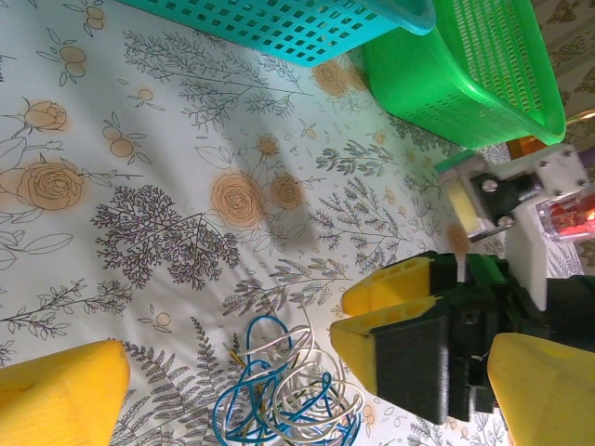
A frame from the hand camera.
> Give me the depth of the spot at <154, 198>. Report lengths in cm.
Approx. 21.4 cm.
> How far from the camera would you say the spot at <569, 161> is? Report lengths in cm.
Approx. 14.9 cm.
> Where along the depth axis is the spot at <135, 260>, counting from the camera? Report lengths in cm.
Approx. 19.8 cm.
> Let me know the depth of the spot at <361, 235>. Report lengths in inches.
Approx. 12.1 in.
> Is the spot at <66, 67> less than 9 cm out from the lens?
Nope.
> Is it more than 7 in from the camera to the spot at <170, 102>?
Yep.
